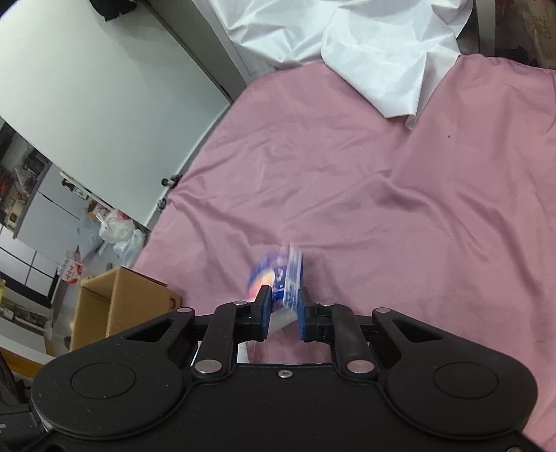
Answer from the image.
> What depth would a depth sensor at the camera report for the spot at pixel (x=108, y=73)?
876 mm
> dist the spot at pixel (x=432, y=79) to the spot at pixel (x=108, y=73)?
1353 mm
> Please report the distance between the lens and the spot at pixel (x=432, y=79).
238 mm
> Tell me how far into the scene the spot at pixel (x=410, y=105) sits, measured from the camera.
232 mm
